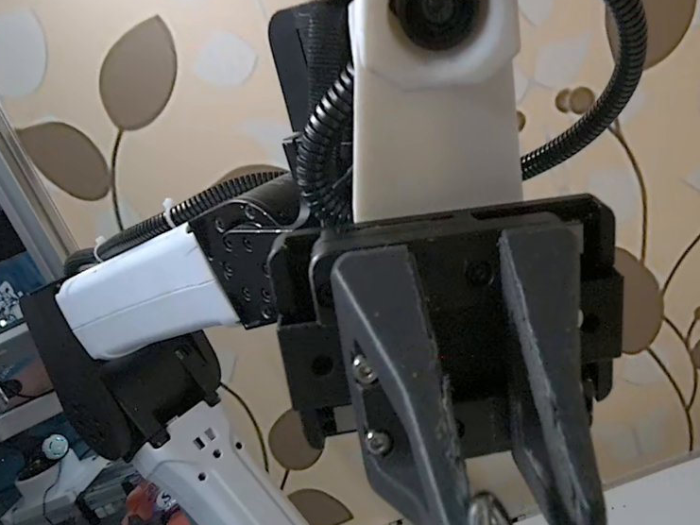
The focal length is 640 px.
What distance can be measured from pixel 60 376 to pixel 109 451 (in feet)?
0.19

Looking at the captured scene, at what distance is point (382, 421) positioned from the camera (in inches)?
6.93

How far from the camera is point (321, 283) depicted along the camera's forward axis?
18.4cm

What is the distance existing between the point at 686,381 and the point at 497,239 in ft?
2.25

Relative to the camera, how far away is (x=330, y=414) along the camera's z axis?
0.21 metres

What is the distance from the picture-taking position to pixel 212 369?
1.709 feet

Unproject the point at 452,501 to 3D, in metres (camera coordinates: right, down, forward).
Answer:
(0.020, 0.044, 0.119)

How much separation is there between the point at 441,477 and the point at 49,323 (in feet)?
1.31

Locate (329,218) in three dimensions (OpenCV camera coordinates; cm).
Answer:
(-0.5, -1.3, 22.4)

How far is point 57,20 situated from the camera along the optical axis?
29.12 inches

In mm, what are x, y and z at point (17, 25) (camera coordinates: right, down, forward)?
(-324, -221, 748)

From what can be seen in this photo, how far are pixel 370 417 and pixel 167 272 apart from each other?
0.23 m

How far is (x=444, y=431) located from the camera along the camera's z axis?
0.427 feet

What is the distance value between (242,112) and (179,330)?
38.5 cm

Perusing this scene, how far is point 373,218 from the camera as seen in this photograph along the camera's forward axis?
0.657 ft

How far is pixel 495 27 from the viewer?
145 millimetres

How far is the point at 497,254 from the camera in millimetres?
174

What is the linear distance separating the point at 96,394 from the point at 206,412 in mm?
75
